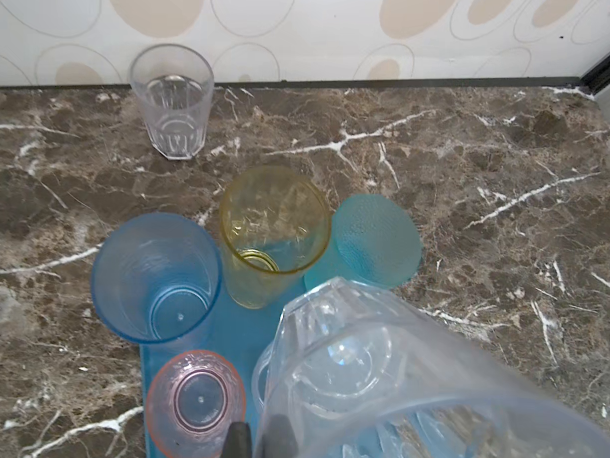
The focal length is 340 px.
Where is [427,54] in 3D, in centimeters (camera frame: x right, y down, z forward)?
(18.5, -25.1, 57.2)

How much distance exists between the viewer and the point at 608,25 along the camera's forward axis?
62.3cm

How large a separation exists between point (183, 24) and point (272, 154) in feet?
0.60

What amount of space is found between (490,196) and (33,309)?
22.76 inches

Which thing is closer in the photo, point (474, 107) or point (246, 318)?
point (246, 318)

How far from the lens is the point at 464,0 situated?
506 mm

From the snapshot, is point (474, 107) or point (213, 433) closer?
point (213, 433)

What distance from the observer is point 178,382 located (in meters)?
0.30

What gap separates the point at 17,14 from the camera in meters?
0.34

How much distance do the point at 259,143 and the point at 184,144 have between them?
0.10 m

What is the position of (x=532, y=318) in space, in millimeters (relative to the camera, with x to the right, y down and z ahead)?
(276, 105, 453)

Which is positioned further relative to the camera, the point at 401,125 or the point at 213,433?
the point at 401,125

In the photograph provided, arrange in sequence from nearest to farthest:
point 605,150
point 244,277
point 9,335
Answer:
point 244,277, point 9,335, point 605,150

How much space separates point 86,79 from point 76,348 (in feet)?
1.08

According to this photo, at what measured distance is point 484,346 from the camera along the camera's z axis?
0.42 meters

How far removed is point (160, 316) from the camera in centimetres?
32.1

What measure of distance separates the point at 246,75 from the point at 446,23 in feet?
0.96

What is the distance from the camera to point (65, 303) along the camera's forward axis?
0.30m

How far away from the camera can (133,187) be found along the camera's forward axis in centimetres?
37.1

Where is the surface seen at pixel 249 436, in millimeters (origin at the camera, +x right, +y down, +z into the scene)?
(-14, 49, 81)

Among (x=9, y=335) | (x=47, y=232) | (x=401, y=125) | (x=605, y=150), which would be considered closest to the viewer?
(x=9, y=335)

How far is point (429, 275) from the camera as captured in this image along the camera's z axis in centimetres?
43.6

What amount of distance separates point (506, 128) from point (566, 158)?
0.10 meters
